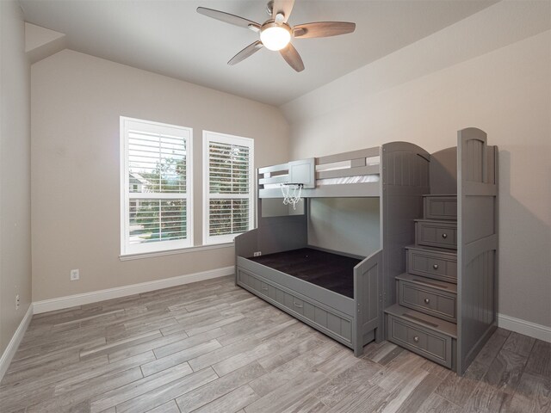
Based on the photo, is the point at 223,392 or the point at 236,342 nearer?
the point at 223,392

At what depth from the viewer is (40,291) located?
2.61 metres

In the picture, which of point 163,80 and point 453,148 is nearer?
point 453,148

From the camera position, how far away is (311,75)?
323cm

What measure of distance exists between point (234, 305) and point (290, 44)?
8.58 feet

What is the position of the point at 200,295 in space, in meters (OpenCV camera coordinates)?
(-0.92, 1.09, 3.08)

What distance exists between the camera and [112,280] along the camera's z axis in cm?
300

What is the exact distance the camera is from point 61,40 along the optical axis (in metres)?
2.52

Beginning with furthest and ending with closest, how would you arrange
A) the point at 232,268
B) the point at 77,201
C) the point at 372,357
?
1. the point at 232,268
2. the point at 77,201
3. the point at 372,357

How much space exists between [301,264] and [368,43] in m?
2.49

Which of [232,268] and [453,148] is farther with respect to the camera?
[232,268]

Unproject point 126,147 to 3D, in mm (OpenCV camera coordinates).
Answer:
(-1825, -725, 3094)

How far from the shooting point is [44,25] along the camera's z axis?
2.36m

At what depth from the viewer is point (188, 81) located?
3.46 meters

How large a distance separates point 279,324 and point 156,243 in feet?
6.46

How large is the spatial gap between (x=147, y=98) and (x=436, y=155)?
3487 mm

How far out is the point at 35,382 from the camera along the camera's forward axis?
165 cm

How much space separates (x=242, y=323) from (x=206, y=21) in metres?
2.80

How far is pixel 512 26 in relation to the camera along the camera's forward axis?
208 centimetres

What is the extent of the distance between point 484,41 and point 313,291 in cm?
272

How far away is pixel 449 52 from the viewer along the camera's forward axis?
2461mm

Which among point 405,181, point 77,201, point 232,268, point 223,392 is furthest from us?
point 232,268

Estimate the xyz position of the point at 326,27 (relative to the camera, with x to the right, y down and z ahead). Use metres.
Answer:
(0.38, -1.32, 1.86)
